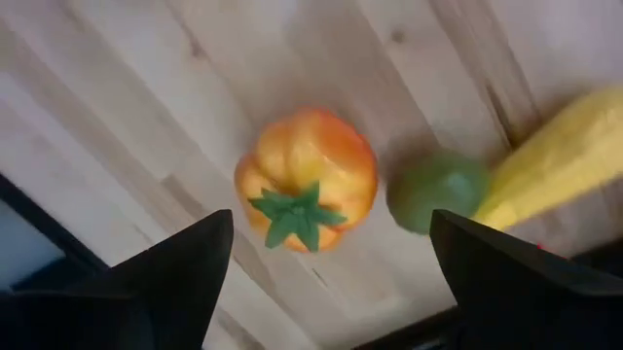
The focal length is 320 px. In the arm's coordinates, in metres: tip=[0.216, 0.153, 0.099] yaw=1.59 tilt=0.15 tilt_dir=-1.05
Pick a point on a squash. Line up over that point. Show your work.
Squash: pixel (555, 161)
Where the gripper would land: (345, 169)
Gap right in the picture ≈ 0.113 m
Gap up in the picture ≈ -0.002 m
Picture right, in the arm's axes = (cos(yaw), sin(yaw)) = (cos(1.59), sin(1.59)) = (-0.019, 1.000)
Picture up, in the arm's axes = (-sin(yaw), cos(yaw)) = (-1.000, -0.019)
Move = gap right * picture right + gap up * picture up = 0.113 * (-0.019, 1.000) + (-0.002) * (-1.000, -0.019) = (0.000, 0.113) m
New position = tip + move = (0.216, 0.153) + (0.000, 0.113) = (0.216, 0.266) m
Distance to move = sqrt(0.000^2 + 0.113^2) = 0.113 m
Lined up before the move (within 0.02 m)? 0.113 >= 0.02, so no
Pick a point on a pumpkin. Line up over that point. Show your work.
Pumpkin: pixel (307, 180)
Where the gripper would land: (345, 169)
Gap right in the picture ≈ -0.018 m
Gap up in the picture ≈ -0.006 m
Picture right, in the arm's axes = (cos(yaw), sin(yaw)) = (cos(1.59), sin(1.59)) = (-0.019, 1.000)
Picture up, in the arm's axes = (-sin(yaw), cos(yaw)) = (-1.000, -0.019)
Move = gap right * picture right + gap up * picture up = -0.018 * (-0.019, 1.000) + (-0.006) * (-1.000, -0.019) = (0.006, -0.018) m
New position = tip + move = (0.216, 0.153) + (0.006, -0.018) = (0.222, 0.135) m
Distance to move = sqrt(0.006^2 + (-0.018)^2) = 0.019 m
Lined up before the move (within 0.02 m)? 0.019 < 0.02, so yes
